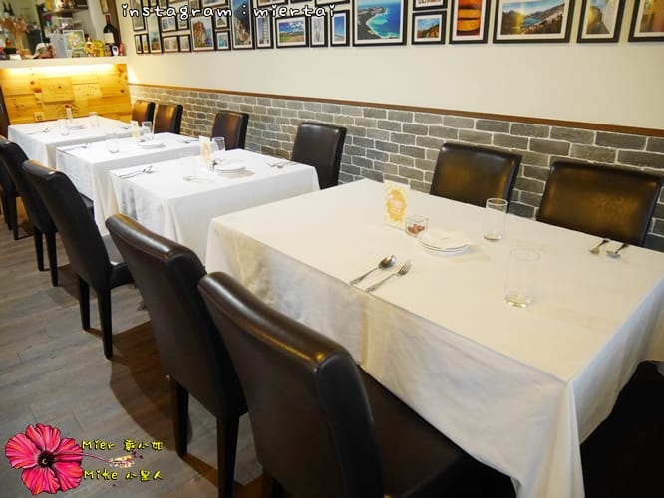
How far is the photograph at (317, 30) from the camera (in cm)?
305.4
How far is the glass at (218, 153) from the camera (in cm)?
241.3
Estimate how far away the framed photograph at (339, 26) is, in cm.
291.4
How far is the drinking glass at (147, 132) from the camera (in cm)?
319.6
